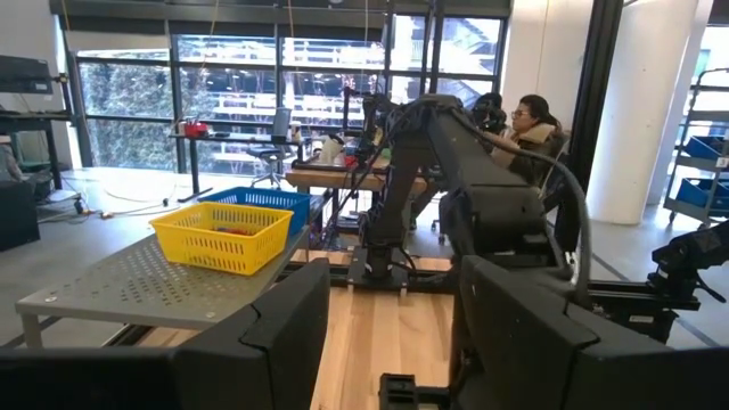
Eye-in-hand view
Which object, the person at pixel 530,119 or the spot at pixel 627,125, has more distance to the camera?
[A] the spot at pixel 627,125
[B] the person at pixel 530,119
=> [A] the spot at pixel 627,125
Figure out whether the spot at pixel 538,254 or the spot at pixel 207,147 is nearer the camera.
[A] the spot at pixel 538,254
[B] the spot at pixel 207,147
=> [A] the spot at pixel 538,254
Find the distance between the spot at pixel 103,334 and the camera.
[A] 56 cm
[B] 28 cm
=> [A] 56 cm
Report the depth value at the spot at pixel 71,29.
[A] 422 cm
[B] 925 cm
=> [A] 422 cm
Pick the nearer of the spot at pixel 702,90 and the spot at pixel 558,385.
[A] the spot at pixel 558,385
[B] the spot at pixel 702,90
=> [A] the spot at pixel 558,385
Estimate, in the real 3D scene, the distance from the spot at pixel 627,125 to the person at pixel 530,119.
[A] 134 cm
[B] 217 cm
=> [B] 217 cm
